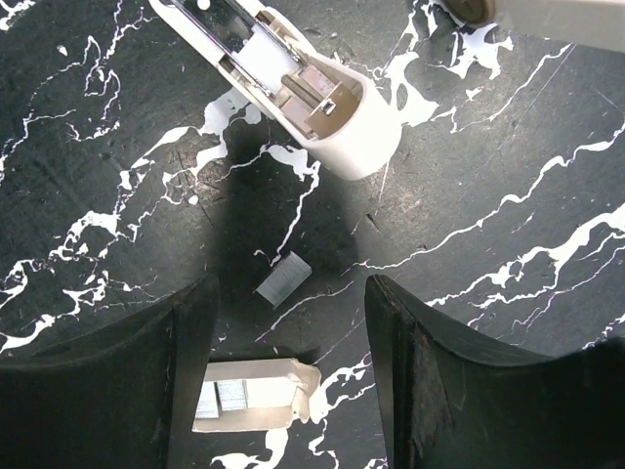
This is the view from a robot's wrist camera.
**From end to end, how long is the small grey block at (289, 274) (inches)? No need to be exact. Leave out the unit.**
1

